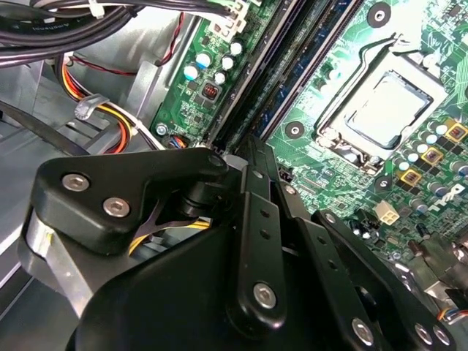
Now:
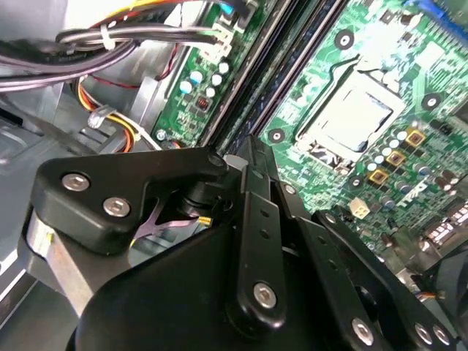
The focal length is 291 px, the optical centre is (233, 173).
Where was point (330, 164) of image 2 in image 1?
[355, 163]
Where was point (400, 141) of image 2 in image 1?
[438, 136]
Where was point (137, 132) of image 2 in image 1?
[134, 126]
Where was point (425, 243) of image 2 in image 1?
[460, 251]
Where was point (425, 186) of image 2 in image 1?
[462, 187]
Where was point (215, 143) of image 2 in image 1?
[224, 139]
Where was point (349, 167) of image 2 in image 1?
[376, 166]
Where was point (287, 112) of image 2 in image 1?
[307, 103]
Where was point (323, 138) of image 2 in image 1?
[349, 133]
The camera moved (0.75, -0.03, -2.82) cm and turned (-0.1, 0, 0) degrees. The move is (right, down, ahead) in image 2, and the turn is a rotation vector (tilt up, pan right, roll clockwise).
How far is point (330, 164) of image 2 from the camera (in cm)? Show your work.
Match in image 1: (355, 163)
Lens distortion: small
Without the rotation = (355, 163) rotated by (0.1, 0, 0) degrees = (355, 162)
Disparity in x = 355 - 330 = 25 px
Pixels from centre = 355 - 233 = 122 px
Depth = (focal length * move right - pixels from centre * move ahead) / disparity = (291 * 0.75 - 122 * (-2.82)) / 25 = (218.25 - (-344.04)) / 25 = 562.29 / 25 = 22.5 cm
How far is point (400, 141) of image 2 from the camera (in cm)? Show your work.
Match in image 1: (438, 136)
Lens distortion: small
Without the rotation = (438, 136) rotated by (0.1, 0, 0) degrees = (438, 135)
Disparity in x = 438 - 400 = 38 px
Pixels from centre = 438 - 233 = 205 px
Depth = (focal length * move right - pixels from centre * move ahead) / disparity = (291 * 0.75 - 205 * (-2.82)) / 38 = (218.25 - (-578.1)) / 38 = 796.35 / 38 = 21.0 cm
